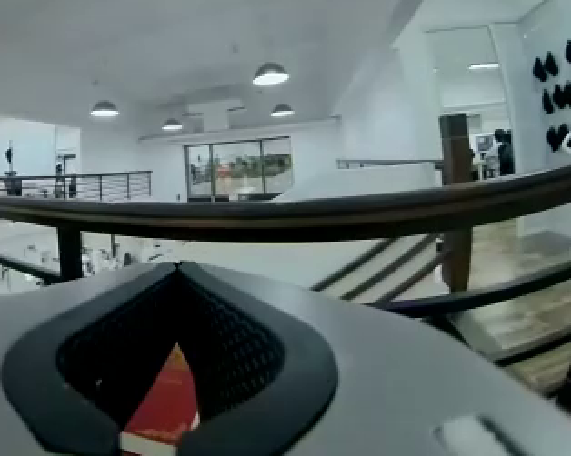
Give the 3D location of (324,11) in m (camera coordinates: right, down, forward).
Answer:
(0.863, -3.212, 3.539)

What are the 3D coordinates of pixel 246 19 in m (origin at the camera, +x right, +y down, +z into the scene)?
(-0.389, -3.089, 3.337)

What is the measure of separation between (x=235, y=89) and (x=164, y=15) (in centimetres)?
267.0

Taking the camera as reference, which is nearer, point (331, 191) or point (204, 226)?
point (204, 226)

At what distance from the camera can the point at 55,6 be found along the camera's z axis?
5.900 ft

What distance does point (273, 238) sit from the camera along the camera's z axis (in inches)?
22.28

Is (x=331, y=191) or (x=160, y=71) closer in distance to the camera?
(x=331, y=191)

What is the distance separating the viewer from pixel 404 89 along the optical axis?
8.666 ft

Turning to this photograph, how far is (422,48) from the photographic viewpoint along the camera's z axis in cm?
250.6

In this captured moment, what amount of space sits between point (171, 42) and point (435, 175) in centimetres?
416.8

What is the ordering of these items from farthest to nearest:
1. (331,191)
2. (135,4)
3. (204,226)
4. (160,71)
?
(160,71) > (135,4) > (331,191) > (204,226)

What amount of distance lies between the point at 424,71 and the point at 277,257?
2.312 m

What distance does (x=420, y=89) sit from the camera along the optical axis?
2.562 meters

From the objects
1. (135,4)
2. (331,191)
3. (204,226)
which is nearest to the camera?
(204,226)

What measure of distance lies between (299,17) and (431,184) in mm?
3362

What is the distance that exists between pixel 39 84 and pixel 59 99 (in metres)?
0.484

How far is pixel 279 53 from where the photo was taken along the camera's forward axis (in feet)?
15.365

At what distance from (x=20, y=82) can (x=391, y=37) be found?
534.6 centimetres

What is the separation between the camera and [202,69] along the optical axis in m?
4.724

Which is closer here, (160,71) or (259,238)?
(259,238)

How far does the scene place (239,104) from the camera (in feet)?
17.713

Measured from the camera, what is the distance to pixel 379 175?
2029 millimetres

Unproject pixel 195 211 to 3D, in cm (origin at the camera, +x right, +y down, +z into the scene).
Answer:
(-18.2, -2.8, 55.6)
